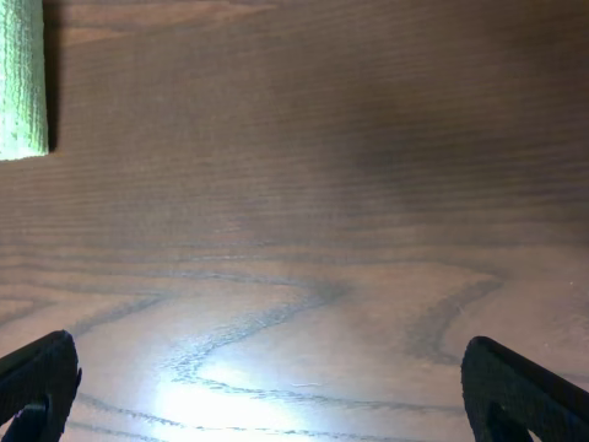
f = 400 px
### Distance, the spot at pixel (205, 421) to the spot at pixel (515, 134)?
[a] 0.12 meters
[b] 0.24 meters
[b] 0.24 meters

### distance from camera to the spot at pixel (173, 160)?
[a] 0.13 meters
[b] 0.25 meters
[b] 0.25 meters

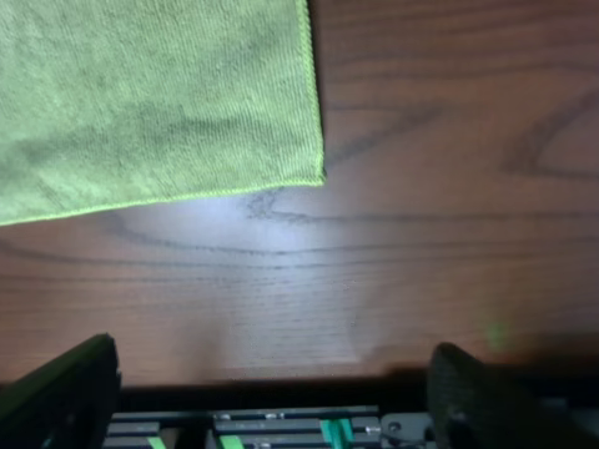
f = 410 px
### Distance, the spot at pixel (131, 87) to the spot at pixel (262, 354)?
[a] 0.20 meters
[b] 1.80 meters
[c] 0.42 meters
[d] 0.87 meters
[a] 0.20 meters

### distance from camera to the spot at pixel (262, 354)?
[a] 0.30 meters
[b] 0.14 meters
[a] 0.30 meters

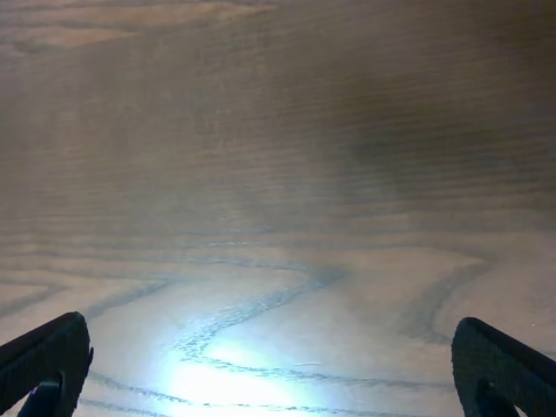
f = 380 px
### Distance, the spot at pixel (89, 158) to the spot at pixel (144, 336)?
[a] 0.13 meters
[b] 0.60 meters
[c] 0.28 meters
[a] 0.13 meters

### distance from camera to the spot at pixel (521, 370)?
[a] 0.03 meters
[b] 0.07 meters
[b] 0.07 meters

